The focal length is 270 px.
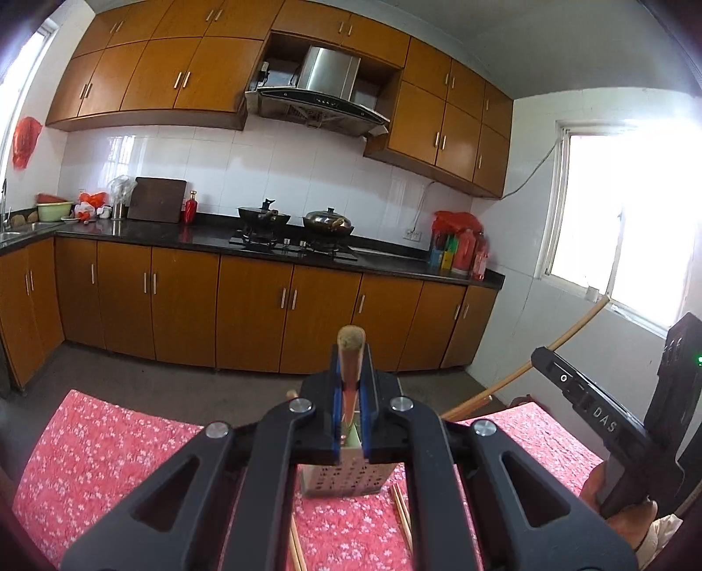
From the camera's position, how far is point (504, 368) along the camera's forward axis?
1.747 metres

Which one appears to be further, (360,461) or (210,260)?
(210,260)

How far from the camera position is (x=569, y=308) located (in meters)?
1.320

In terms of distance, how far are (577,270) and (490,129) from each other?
1265 mm

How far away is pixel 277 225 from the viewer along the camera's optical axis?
1471 millimetres

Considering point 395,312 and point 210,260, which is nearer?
point 210,260

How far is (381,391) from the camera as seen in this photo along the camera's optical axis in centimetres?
7.9

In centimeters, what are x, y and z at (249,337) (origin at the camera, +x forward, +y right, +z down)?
(139.0, -54.8, 27.8)

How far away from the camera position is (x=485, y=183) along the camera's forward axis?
1809 millimetres

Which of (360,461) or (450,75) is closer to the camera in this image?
(360,461)

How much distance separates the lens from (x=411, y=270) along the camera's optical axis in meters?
1.677

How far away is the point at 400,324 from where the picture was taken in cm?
167.8

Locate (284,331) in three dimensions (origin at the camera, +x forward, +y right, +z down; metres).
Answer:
(1.442, -0.363, 0.245)

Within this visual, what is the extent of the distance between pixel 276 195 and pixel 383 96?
1065 millimetres

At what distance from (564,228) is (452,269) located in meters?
0.976

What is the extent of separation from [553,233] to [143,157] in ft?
9.771

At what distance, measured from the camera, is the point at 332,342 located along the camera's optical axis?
1.563m
